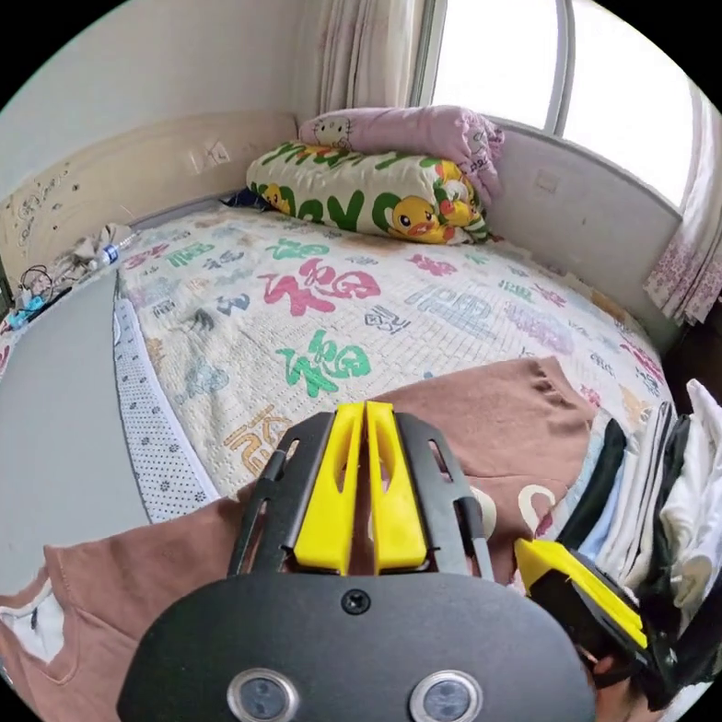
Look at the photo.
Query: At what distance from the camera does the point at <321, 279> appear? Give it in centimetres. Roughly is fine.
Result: Approximately 56 cm
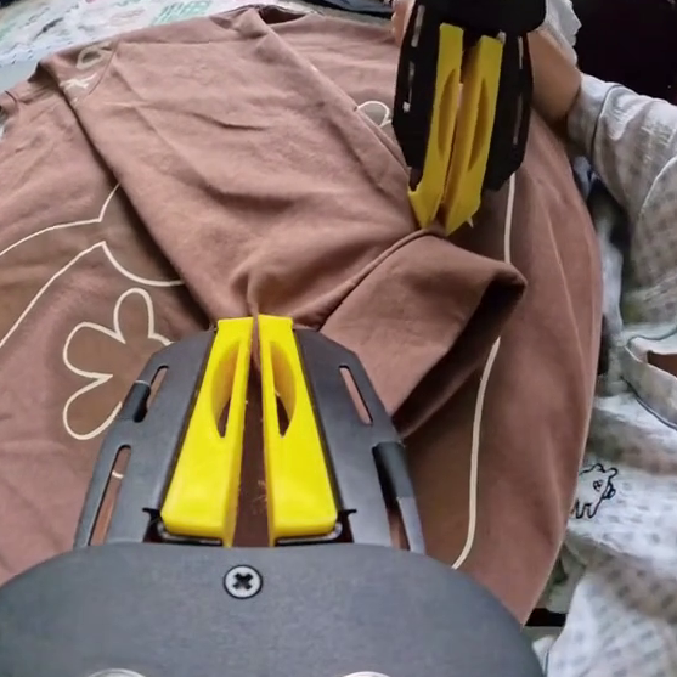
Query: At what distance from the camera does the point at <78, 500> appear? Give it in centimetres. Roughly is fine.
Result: Approximately 17 cm
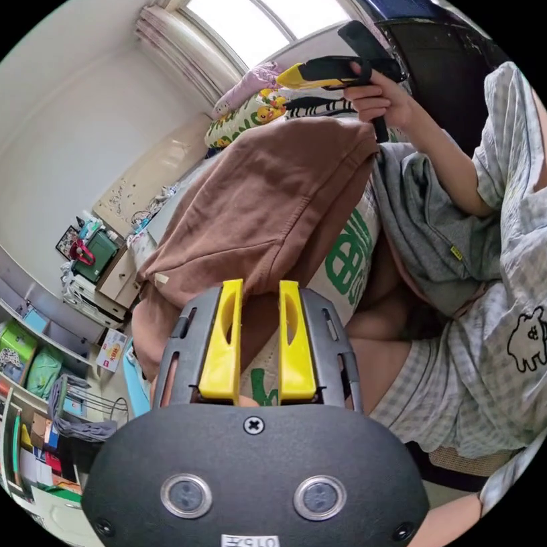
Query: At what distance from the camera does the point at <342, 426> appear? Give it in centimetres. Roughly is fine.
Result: Approximately 4 cm
